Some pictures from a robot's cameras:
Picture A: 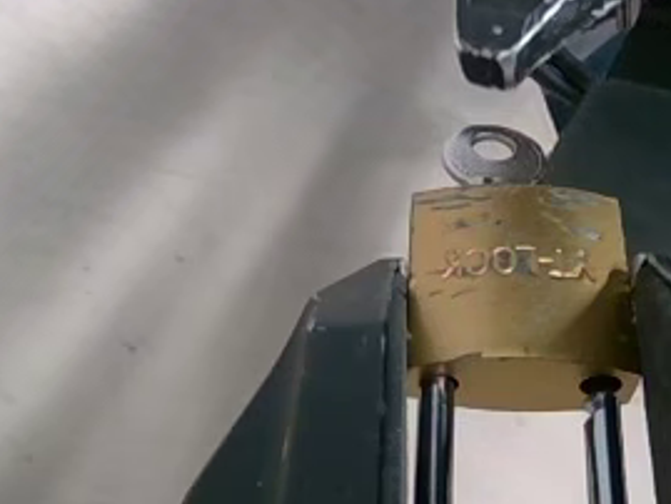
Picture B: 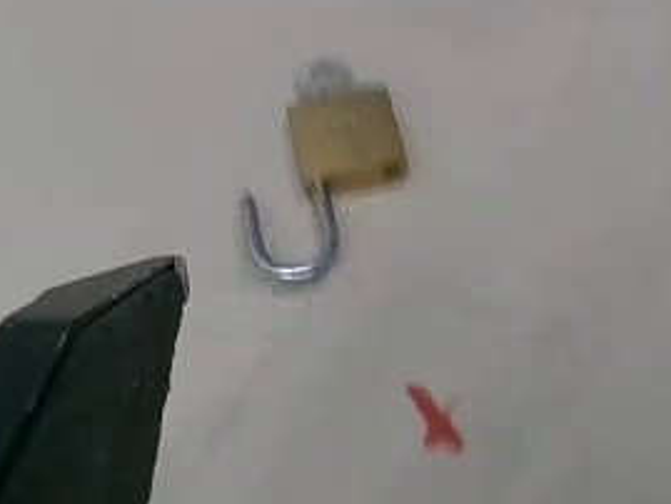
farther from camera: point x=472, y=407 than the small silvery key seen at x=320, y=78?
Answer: No.
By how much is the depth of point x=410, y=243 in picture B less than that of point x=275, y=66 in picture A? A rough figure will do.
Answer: 3 cm.
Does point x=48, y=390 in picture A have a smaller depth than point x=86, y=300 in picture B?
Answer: No.
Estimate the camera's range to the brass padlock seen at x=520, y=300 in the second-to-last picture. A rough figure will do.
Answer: 9 cm.
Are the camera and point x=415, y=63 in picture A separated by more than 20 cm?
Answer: Yes.
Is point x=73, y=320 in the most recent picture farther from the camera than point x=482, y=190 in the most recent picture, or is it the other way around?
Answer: Point x=482, y=190 in the most recent picture.
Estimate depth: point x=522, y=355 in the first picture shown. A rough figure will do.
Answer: 9 cm.
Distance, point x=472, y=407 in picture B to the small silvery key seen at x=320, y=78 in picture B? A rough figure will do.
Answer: 8 cm.
